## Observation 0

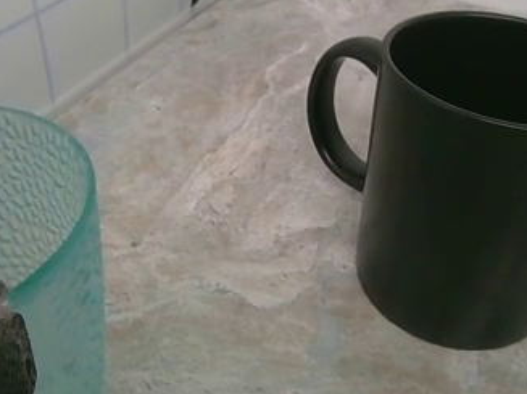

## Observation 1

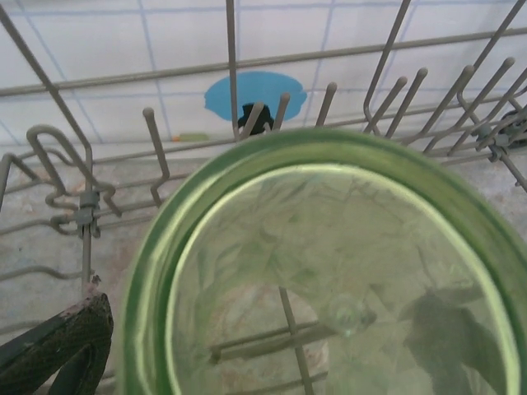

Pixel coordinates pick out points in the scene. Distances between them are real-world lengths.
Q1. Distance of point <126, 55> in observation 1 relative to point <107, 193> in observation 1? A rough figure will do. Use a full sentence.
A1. The Euclidean distance from point <107, 193> in observation 1 to point <126, 55> in observation 1 measures 11cm.

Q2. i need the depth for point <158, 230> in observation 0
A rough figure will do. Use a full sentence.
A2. In camera coordinates, point <158, 230> in observation 0 has a depth of 27cm.

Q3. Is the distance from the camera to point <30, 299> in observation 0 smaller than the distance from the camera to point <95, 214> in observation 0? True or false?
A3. true

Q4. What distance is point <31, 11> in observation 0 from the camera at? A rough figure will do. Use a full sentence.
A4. The depth of point <31, 11> in observation 0 is 38cm.

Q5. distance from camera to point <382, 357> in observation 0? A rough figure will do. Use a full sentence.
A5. Point <382, 357> in observation 0 is at a depth of 22cm.

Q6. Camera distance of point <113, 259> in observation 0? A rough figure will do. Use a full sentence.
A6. The camera is separated from point <113, 259> in observation 0 by 26cm.

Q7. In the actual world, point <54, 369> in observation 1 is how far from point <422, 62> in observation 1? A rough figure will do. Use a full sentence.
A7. The segment joining point <54, 369> in observation 1 and point <422, 62> in observation 1 has a length of 30cm.

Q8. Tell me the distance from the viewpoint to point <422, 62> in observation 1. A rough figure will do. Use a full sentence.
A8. The camera is separated from point <422, 62> in observation 1 by 26cm.

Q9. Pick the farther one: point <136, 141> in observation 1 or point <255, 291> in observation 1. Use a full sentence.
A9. Between point <136, 141> in observation 1 and point <255, 291> in observation 1, the greater distance from the camera belongs to point <136, 141> in observation 1.

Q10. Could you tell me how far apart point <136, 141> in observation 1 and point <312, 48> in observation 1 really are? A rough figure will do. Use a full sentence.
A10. The actual distance between point <136, 141> in observation 1 and point <312, 48> in observation 1 is close to 19cm.

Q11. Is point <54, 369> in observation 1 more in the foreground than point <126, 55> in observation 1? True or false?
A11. true

